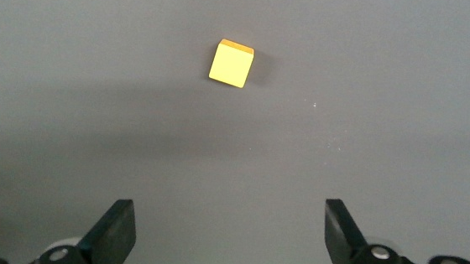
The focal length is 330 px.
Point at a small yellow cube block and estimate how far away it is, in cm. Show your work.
Pixel: (234, 57)
Endpoints: (225, 82), (238, 44)
Size in the image = √((238 − 225)² + (82 − 44)²) = 40 px
Actual size ≈ 5.6 cm
Distance from the camera = focal length × actual size / size in the image = 330 × 5.6 / 40 = 46.2 cm
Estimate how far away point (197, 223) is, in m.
0.58
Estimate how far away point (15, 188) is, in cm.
56.9
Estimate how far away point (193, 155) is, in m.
0.55
